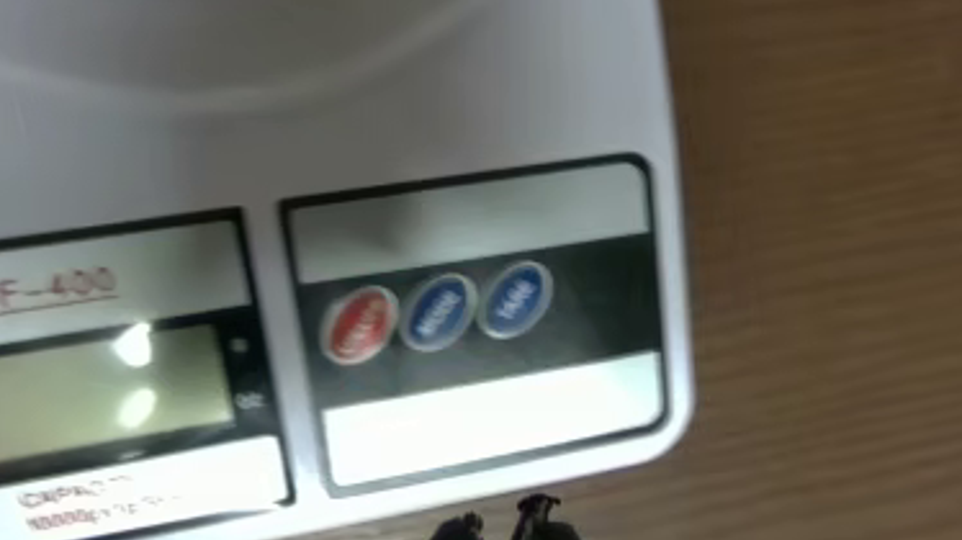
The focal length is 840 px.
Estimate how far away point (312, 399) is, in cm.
15.1
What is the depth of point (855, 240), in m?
0.190
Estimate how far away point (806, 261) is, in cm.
18.8
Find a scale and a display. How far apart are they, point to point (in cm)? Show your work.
Scale: at (191, 86), depth ≈ 13.5 cm
Display: at (9, 407), depth ≈ 13.9 cm
Offset across the image ≈ 6.2 cm
Depth offset = 13.9 - 13.5 = 0.4 cm
Total distance = √(offset across the image² + depth offset²) = √(6.2² + 0.4²) = 6.2 cm
